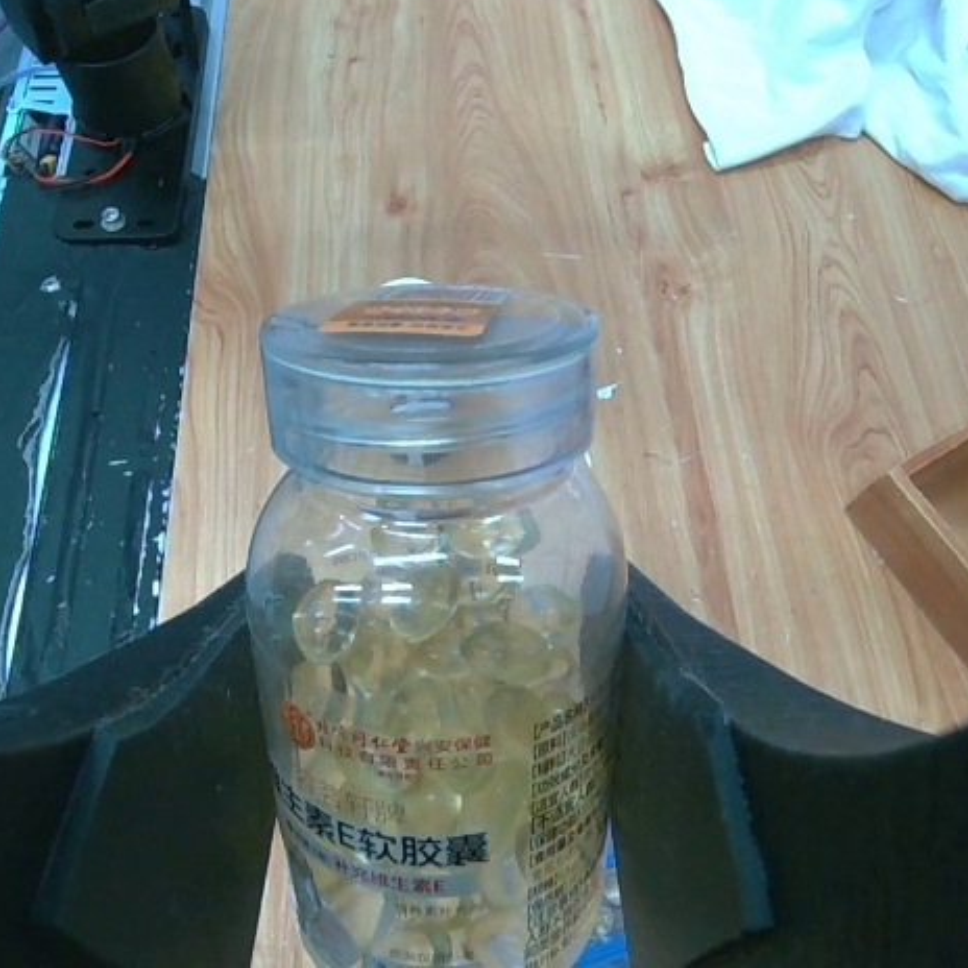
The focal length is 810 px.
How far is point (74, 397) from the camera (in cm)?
42.1
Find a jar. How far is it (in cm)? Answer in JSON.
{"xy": [437, 555], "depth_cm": 8.5}
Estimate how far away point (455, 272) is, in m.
0.468
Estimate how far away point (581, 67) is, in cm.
54.7
